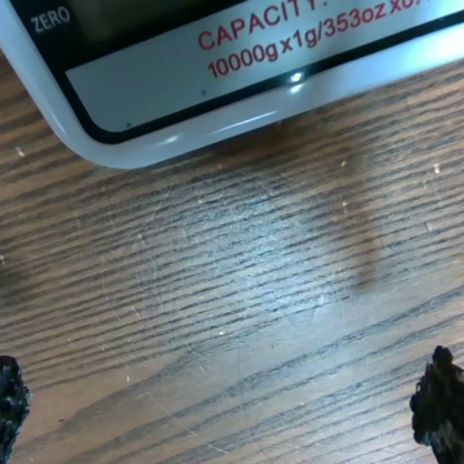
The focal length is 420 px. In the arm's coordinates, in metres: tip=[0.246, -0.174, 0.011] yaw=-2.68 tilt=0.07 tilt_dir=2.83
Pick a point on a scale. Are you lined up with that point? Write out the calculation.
Scale: pixel (155, 76)
Where the gripper would land: (222, 317)
Error right in the picture ≈ -0.011 m
Error up in the picture ≈ 0.065 m
Picture right, in the arm's axes = (cos(yaw), sin(yaw)) = (cos(-2.68), sin(-2.68)) = (-0.895, -0.445)
Picture up, in the arm's axes = (-sin(yaw), cos(yaw)) = (0.445, -0.895)
Move = error right · picture right + error up · picture up = -0.011 · (-0.895, -0.445) + 0.065 · (0.445, -0.895) = (0.039, -0.053) m
New position = tip + move = (0.246, -0.174) + (0.039, -0.053) = (0.285, -0.227) m
Length of the move = √(0.039² + (-0.053)²) = 0.066 m
Lined up (within 0.02 m)? 0.066 ≥ 0.02, so no
